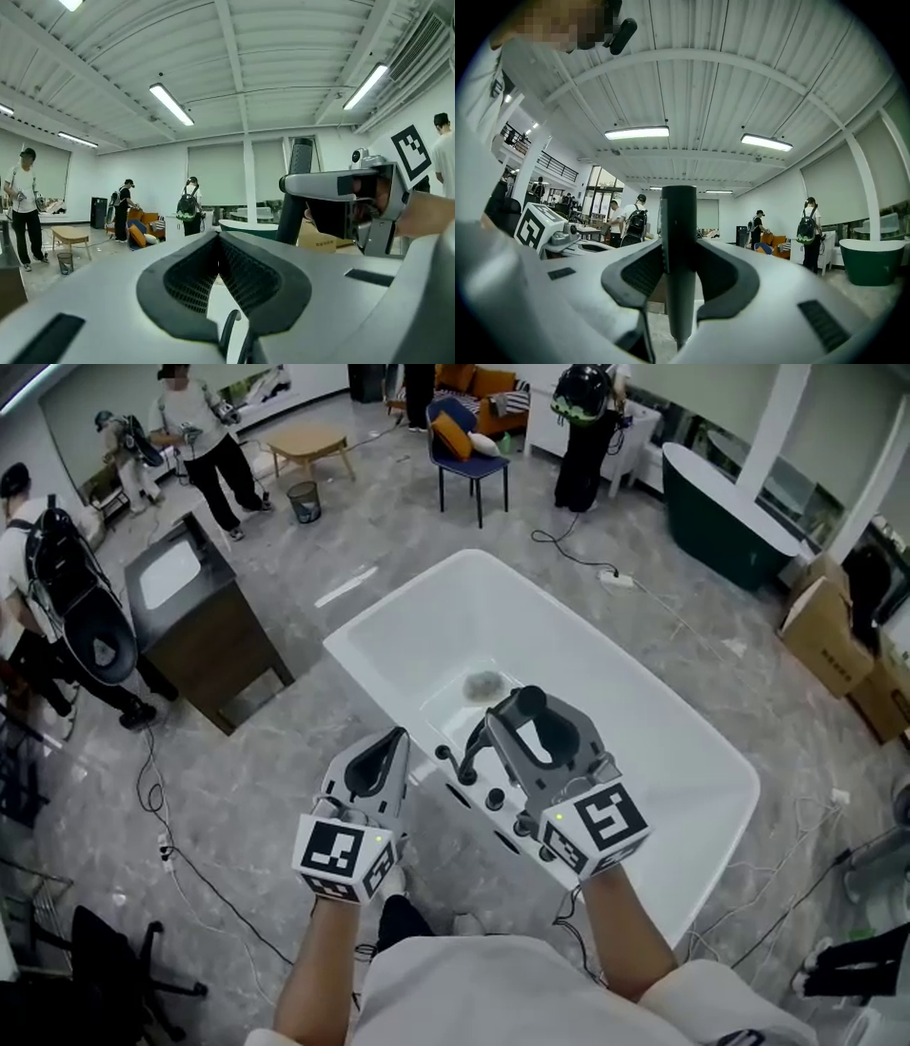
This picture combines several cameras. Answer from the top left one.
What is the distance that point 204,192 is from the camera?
3692 millimetres

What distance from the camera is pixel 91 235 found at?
278.7 cm

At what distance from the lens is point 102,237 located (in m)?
2.875

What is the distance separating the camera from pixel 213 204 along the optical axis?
3.636 meters

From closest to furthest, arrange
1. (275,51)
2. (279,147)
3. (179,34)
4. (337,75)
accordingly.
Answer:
(179,34)
(275,51)
(337,75)
(279,147)

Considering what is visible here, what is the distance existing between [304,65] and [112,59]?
2618 millimetres

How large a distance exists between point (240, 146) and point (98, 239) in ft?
14.235

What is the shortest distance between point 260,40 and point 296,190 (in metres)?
1.934

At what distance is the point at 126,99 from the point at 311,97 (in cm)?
336.1

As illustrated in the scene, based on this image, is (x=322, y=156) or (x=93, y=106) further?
(x=322, y=156)

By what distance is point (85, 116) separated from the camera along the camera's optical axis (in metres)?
2.130

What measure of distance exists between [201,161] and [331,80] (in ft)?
11.062

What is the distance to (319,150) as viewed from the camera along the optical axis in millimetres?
3182

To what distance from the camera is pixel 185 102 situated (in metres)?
2.050

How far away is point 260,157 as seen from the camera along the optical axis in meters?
3.540

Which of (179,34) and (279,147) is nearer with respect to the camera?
(179,34)

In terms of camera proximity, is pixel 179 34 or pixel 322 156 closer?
pixel 179 34

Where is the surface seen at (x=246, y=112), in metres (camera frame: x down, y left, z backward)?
(-1.446, -0.428, -2.786)

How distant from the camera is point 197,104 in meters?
2.422

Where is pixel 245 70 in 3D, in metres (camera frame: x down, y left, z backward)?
(-1.552, -0.277, -1.665)

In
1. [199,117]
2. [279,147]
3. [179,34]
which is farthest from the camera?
[279,147]

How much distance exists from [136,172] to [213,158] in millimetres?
2494

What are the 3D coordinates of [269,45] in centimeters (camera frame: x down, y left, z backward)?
(-159.4, -54.7, -124.6)
